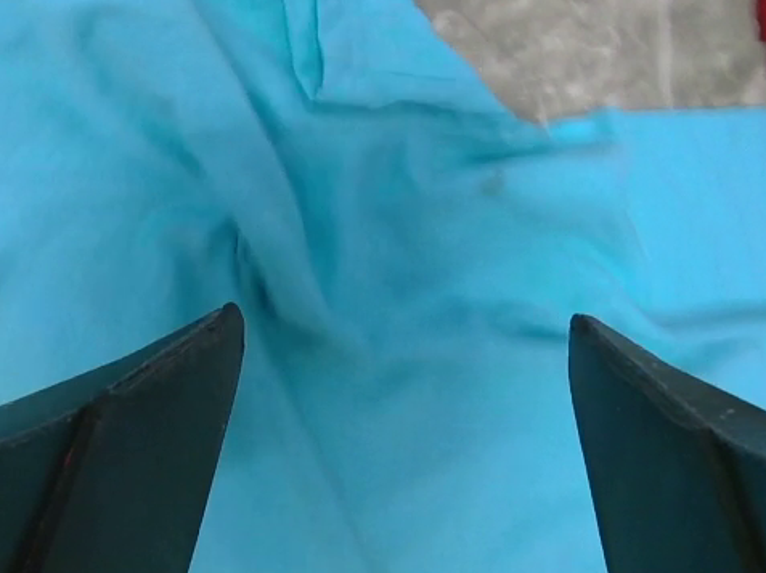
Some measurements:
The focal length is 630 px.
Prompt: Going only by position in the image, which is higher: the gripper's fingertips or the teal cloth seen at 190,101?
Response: The teal cloth seen at 190,101.

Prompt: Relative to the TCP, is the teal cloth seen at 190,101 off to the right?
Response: No.

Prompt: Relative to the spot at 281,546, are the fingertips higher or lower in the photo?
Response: Higher.

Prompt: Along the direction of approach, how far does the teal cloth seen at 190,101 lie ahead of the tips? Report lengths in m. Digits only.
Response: 0.069

